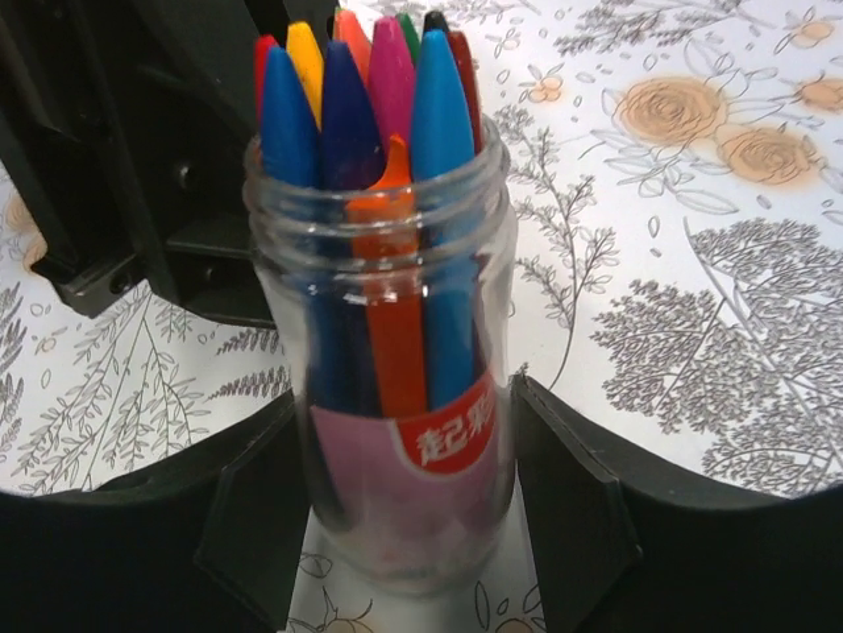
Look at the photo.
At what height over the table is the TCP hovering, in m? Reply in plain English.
The drop is 0.019 metres.

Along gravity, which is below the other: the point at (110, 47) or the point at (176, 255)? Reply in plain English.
The point at (176, 255) is lower.

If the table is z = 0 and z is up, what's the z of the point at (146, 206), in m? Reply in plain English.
It's 0.085 metres up.

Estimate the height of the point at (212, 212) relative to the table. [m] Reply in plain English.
It's 0.071 metres up.

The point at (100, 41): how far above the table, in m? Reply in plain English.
Its height is 0.115 metres.

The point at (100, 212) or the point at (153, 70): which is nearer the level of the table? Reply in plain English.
The point at (100, 212) is lower.

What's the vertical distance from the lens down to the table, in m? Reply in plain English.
It's 0.155 metres up.

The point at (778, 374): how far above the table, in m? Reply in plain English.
It's 0.000 metres up.

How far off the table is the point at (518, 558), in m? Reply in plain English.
Its height is 0.000 metres.

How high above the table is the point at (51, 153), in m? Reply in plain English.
It's 0.098 metres up.

